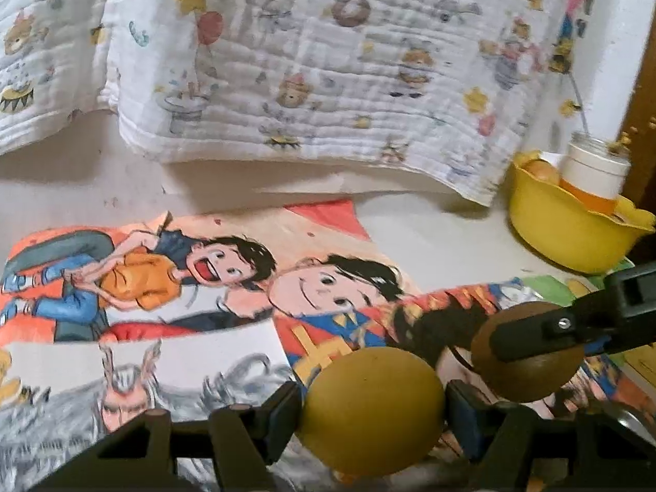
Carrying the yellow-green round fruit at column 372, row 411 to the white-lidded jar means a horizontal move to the right in the frame.
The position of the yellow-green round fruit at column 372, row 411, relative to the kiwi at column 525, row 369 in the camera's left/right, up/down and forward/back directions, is 8 cm left, 0 cm down and 5 cm back.
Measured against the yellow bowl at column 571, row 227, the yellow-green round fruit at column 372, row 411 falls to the left in the image.
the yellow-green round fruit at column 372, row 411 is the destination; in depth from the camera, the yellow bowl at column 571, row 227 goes closer
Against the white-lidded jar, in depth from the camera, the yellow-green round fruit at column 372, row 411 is closer.
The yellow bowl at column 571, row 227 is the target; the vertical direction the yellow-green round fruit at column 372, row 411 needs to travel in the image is up.
